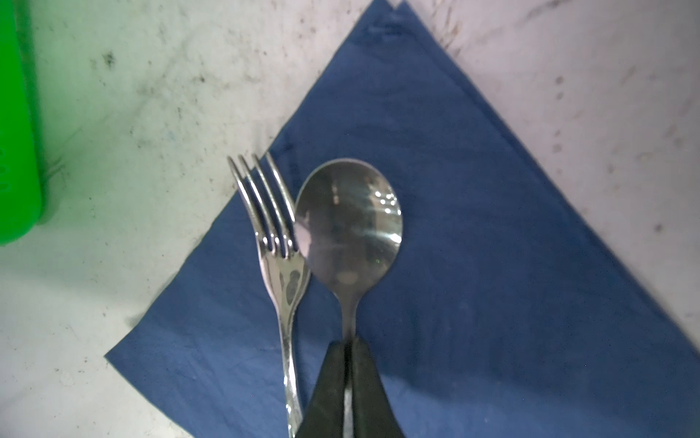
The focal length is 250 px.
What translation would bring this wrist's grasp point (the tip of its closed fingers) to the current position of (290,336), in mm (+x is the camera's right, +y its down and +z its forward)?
(-22, -1, 9)

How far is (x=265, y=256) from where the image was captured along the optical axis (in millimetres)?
101

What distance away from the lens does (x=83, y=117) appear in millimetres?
116

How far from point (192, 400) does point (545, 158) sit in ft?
0.618

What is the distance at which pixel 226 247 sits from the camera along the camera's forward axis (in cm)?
10.6

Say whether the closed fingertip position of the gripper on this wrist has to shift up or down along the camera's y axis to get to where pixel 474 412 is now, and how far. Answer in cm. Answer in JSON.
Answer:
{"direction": "down", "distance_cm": 1.9}

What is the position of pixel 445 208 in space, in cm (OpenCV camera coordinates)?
(3.2, -0.1, 7.9)

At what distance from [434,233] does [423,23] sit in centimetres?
6.0

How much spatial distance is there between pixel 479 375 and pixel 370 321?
4.2cm

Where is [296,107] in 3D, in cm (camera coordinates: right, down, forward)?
(-1.8, -3.5, 8.7)

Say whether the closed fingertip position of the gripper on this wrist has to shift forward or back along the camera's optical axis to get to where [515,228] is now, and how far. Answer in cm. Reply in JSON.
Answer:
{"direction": "back", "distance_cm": 2.0}

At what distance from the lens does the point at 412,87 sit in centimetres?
7.4

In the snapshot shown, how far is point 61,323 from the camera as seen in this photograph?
0.159 m

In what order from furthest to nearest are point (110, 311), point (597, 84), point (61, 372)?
point (61, 372)
point (110, 311)
point (597, 84)

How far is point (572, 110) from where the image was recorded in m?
0.067

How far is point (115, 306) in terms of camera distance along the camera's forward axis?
0.140 m

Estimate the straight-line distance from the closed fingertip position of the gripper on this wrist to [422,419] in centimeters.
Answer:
4.1

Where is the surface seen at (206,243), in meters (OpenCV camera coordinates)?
(-0.062, 0.013, 0.109)

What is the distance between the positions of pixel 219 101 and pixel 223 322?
9.1cm

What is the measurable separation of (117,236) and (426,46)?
16.2 centimetres

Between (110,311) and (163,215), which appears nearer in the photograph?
(163,215)

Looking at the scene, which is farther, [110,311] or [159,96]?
[110,311]

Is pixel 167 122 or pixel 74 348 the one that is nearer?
pixel 167 122

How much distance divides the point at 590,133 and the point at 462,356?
0.076 meters

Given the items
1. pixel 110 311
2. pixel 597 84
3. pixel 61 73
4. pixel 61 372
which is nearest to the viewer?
pixel 597 84

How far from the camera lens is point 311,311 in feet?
0.330

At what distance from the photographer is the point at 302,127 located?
0.086 meters
